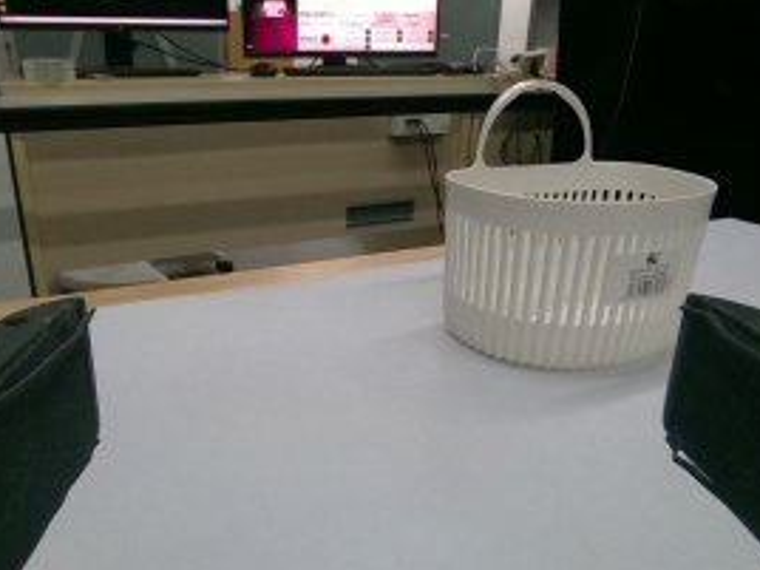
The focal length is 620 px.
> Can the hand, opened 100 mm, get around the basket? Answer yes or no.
No.
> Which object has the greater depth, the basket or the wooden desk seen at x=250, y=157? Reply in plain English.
The wooden desk is the farther one.
